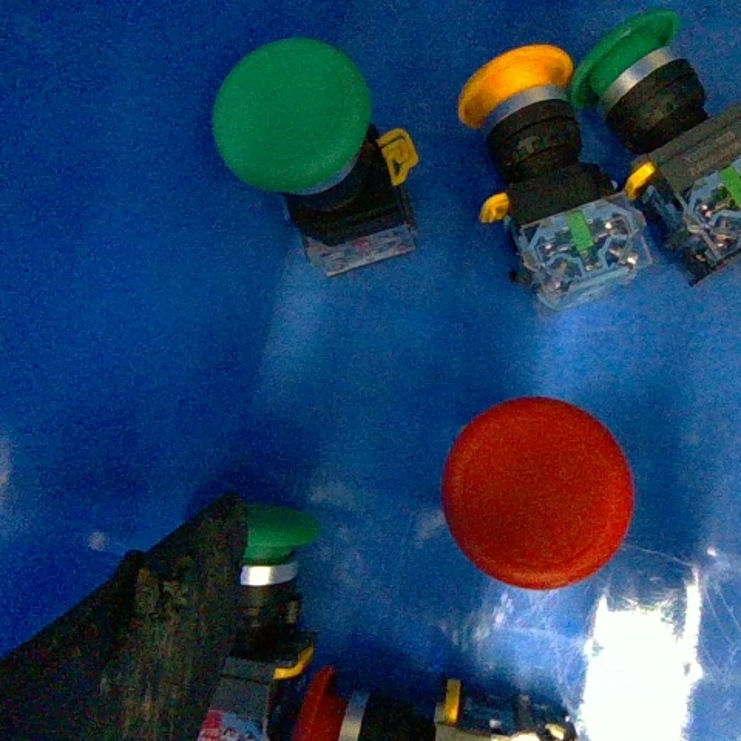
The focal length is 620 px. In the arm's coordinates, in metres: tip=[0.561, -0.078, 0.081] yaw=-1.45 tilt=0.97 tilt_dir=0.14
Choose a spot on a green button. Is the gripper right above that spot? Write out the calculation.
Green button: at (292, 107)
Where the gripper would land: (484, 536)
Gap right in the image ≈ -0.044 m
Gap up in the image ≈ 0.092 m
Image right, in the arm's axes = (cos(yaw), sin(yaw)) = (cos(-1.45), sin(-1.45)) = (0.121, -0.993)
Image up, in the arm's axes = (-sin(yaw), cos(yaw)) = (0.993, 0.121)
Move = gap right × image right + gap up × image up = -0.044 × (0.121, -0.993) + 0.092 × (0.993, 0.121) = (0.086, 0.055) m
Target = tip + move = (0.561, -0.078) + (0.086, 0.055) = (0.647, -0.023) m
Distance to move = √(0.086² + 0.055²) = 0.102 m
Lined up (within 0.02 m)? 0.102 ≥ 0.02, so no
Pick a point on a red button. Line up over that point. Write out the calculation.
Red button: at (536, 482)
Where the gripper would land: (484, 536)
Gap right in the image ≈ 0.010 m
Gap up in the image ≈ 0.010 m
Image right, in the arm's axes = (cos(yaw), sin(yaw)) = (cos(-1.45), sin(-1.45)) = (0.121, -0.993)
Image up, in the arm's axes = (-sin(yaw), cos(yaw)) = (0.993, 0.121)
Move = gap right × image right + gap up × image up = 0.010 × (0.121, -0.993) + 0.010 × (0.993, 0.121) = (0.011, -0.009) m
Target = tip + move = (0.561, -0.078) + (0.011, -0.009) = (0.572, -0.087) m
Distance to move = √(0.011² + (-0.009)²) = 0.014 m
Lined up before the move (within 0.02 m)? 0.014 < 0.02, so yes
